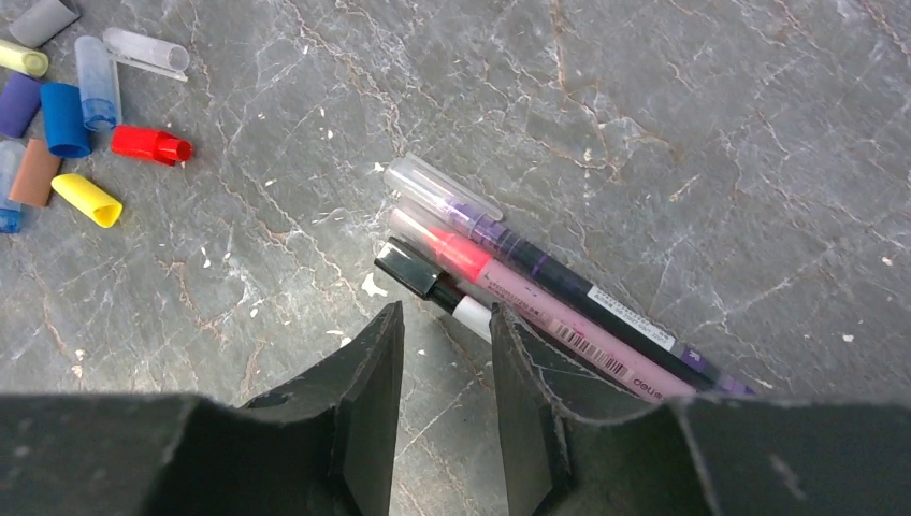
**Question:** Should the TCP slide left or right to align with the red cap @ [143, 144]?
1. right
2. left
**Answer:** 2.

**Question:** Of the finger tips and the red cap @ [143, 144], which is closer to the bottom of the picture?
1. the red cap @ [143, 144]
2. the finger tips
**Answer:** 2.

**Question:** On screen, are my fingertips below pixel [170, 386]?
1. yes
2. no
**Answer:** 2.

